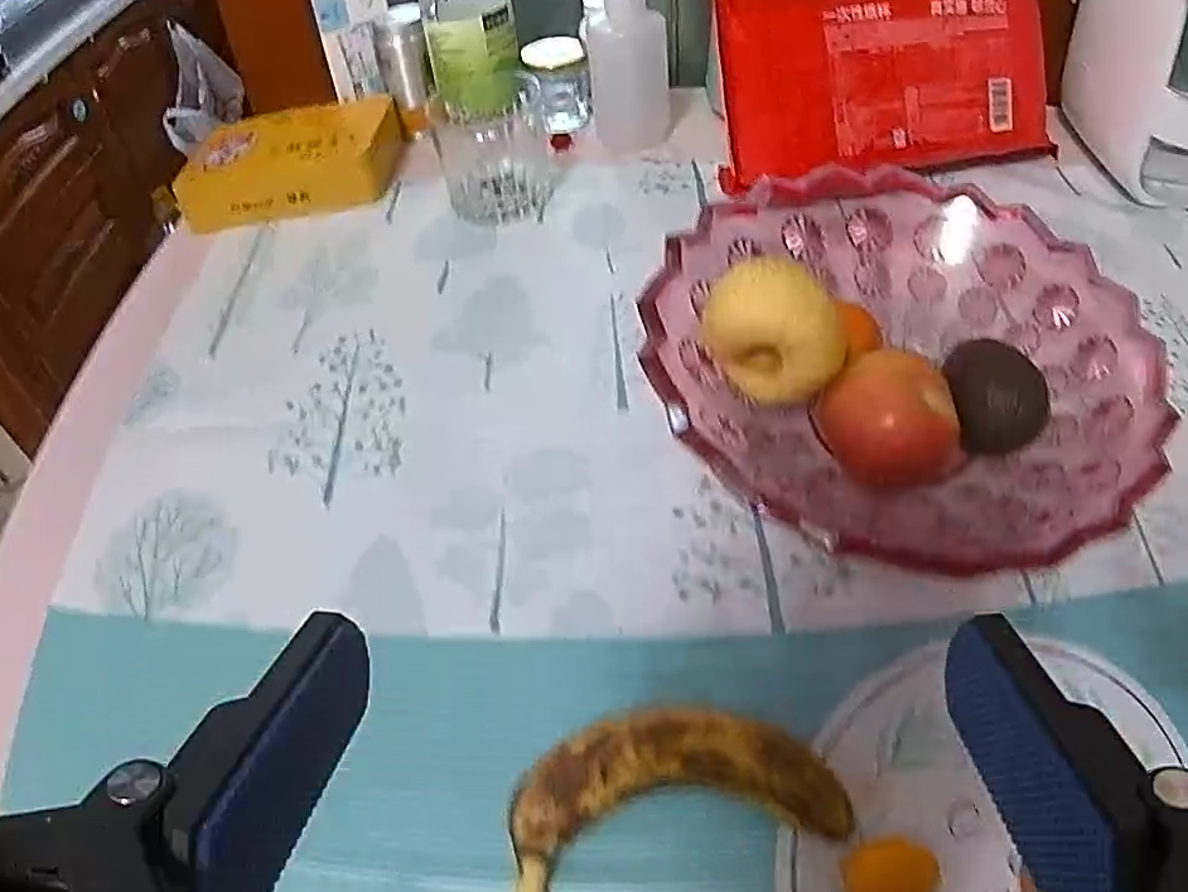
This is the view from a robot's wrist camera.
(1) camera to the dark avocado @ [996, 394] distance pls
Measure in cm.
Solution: 35.5 cm
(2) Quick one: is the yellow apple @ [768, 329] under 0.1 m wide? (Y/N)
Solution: Y
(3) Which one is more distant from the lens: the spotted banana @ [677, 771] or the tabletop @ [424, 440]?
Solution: the tabletop
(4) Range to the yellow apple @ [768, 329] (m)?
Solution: 0.351 m
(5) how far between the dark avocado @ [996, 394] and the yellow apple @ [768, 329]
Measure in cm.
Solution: 12.0 cm
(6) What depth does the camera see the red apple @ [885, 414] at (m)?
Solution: 0.340 m
